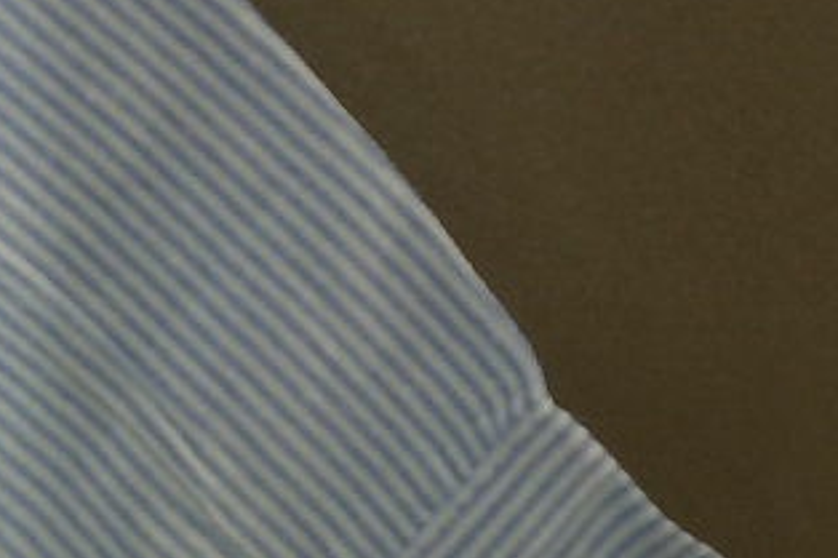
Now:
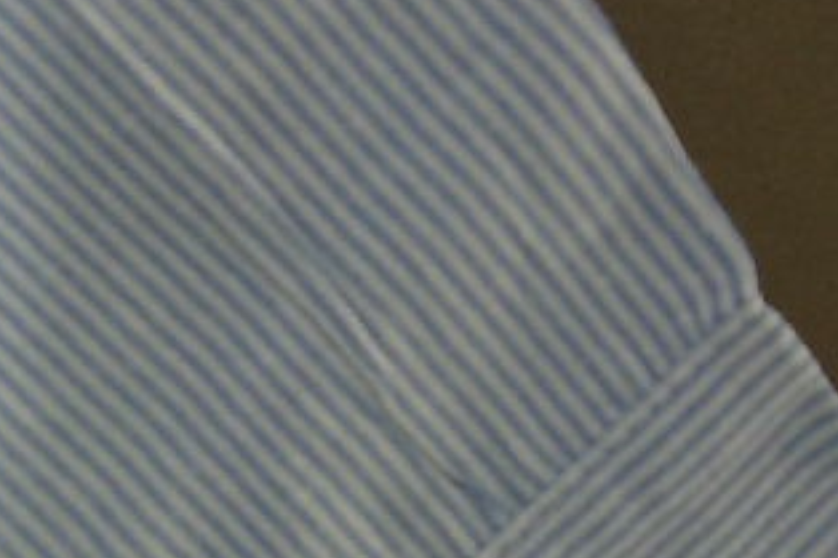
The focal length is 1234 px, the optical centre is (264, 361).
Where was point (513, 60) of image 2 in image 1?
[304, 195]
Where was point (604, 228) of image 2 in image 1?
[400, 340]
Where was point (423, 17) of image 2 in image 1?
[223, 165]
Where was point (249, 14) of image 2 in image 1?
[70, 174]
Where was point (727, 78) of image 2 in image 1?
[506, 197]
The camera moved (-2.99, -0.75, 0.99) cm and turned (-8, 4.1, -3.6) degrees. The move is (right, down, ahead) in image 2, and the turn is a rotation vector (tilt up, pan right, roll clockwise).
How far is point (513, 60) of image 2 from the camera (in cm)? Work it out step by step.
Match in image 1: (304, 195)
Lens distortion: small
Without the rotation = (304, 195) rotated by (8, -4.1, 3.6) degrees = (232, 15)
Parallax in x = 232 - 513 = -281 px
Pixels from centre = 232 - 264 = -32 px
Depth = (focal length * move right - pixels from centre * move ahead) / parallax = (1234 * (-2.99) - (-32) * 0.99) / (-281) = (-3689.66 - (-31.68)) / (-281) = -3657.98 / (-281) = 13.0 cm
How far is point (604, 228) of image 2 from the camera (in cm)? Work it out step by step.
Match in image 1: (400, 340)
Lens distortion: small
Without the rotation = (400, 340) rotated by (8, -4.1, 3.6) degrees = (319, 173)
Parallax in x = 319 - 604 = -285 px
Pixels from centre = 319 - 264 = 55 px
Depth = (focal length * move right - pixels from centre * move ahead) / parallax = (1234 * (-2.99) - 55 * 0.99) / (-285) = (-3689.66 - 54.45) / (-285) = -3744.11 / (-285) = 13.1 cm
